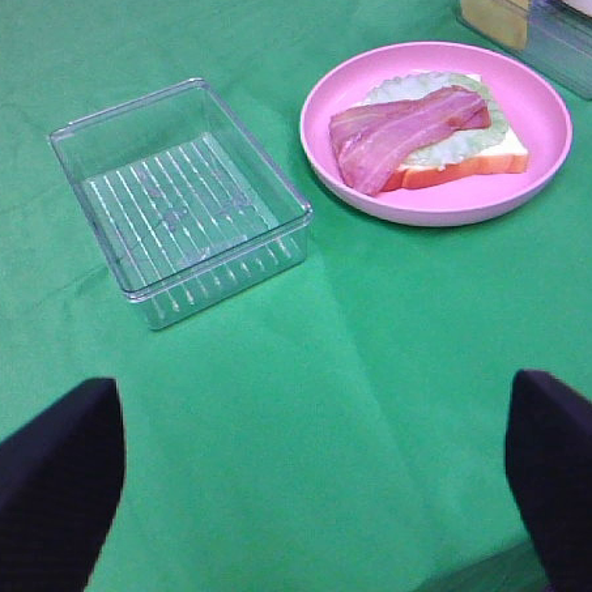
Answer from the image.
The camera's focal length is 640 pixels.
Query: Report fingertip-to-open-faced sandwich at 426,128 range. Use m.
Result: Distance is 0.41 metres.
